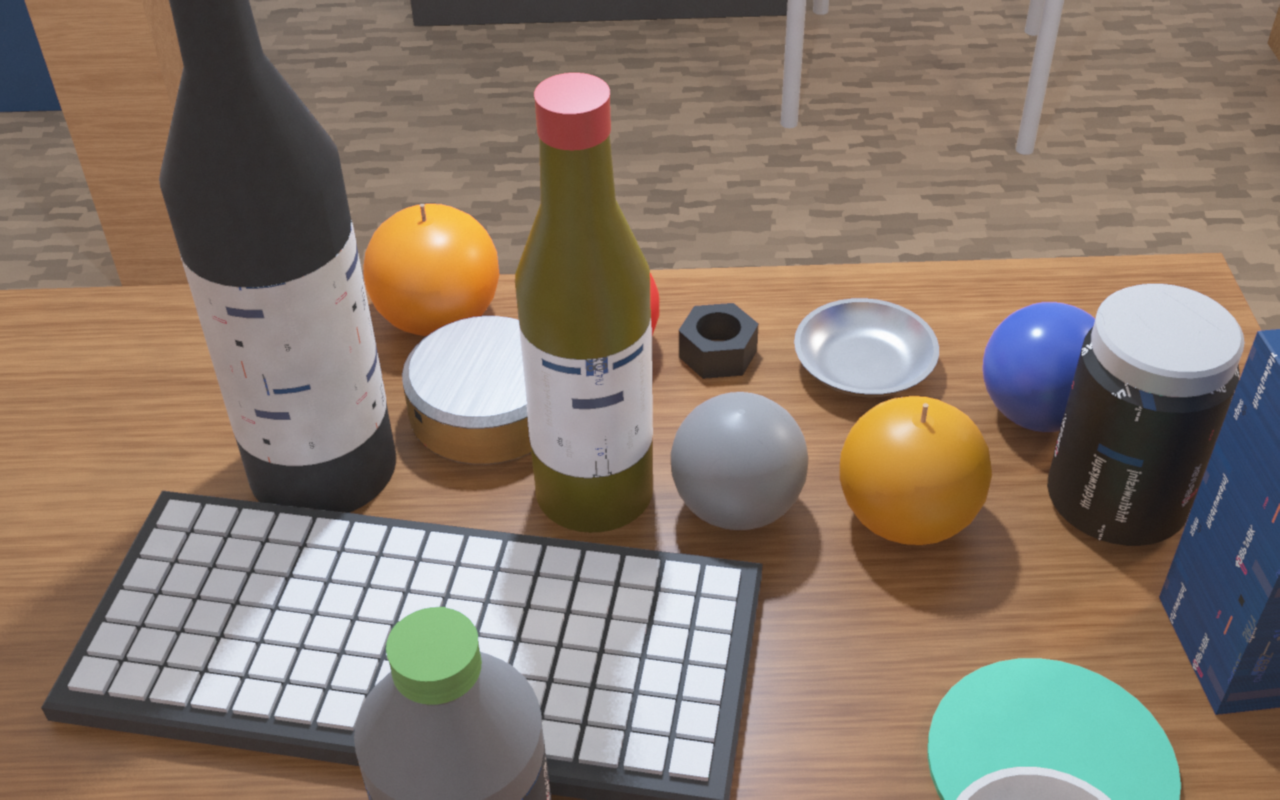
**Tell me the distance between the bottle at column 584, row 322 and the point at column 1173, row 395. Use a full sentence.**
The segment joining the bottle at column 584, row 322 and the point at column 1173, row 395 has a length of 0.258m.

**How far into the scene is the ball at column 1035, row 363, counting from the camera? Use a full sentence.**
Measured from the camera, the ball at column 1035, row 363 is 0.714m away.

**Please report the distance between the lens and the bottle at column 584, row 322. Use a full sentence.**
The bottle at column 584, row 322 has a depth from the camera of 0.617m.

**I want the one farther from the camera, the point at column 603, row 54 or the point at column 333, row 208. Use a full sentence.**
Between the point at column 603, row 54 and the point at column 333, row 208, the one lying at greater depth is the point at column 603, row 54.

